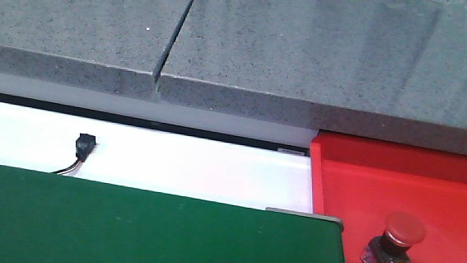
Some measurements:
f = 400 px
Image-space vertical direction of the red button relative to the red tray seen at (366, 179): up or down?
down
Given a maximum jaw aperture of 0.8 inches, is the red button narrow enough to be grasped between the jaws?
no
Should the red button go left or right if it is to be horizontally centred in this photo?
left
